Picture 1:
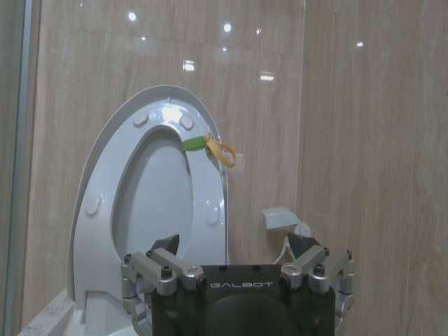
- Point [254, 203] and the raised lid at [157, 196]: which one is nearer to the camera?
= raised lid at [157, 196]
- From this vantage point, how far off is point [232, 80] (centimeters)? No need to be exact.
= 92
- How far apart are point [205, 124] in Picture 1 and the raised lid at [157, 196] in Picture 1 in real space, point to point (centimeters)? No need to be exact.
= 20
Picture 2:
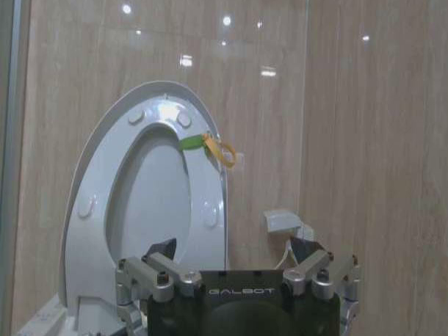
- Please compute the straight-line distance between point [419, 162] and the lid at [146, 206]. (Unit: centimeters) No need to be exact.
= 58
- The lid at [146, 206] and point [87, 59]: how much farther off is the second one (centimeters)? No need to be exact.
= 30
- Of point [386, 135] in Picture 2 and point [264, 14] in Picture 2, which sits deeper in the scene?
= point [264, 14] in Picture 2
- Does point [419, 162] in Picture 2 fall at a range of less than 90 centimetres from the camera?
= yes
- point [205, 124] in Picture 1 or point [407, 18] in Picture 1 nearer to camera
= point [407, 18] in Picture 1
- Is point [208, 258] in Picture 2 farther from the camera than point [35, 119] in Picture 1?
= no
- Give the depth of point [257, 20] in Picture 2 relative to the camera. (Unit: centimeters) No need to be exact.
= 94
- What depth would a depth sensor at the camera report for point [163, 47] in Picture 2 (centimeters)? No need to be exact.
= 93
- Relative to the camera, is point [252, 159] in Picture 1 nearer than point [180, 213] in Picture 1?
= no
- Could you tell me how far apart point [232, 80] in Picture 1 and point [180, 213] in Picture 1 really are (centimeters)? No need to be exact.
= 50
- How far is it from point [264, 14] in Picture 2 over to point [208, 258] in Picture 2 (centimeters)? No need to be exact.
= 76
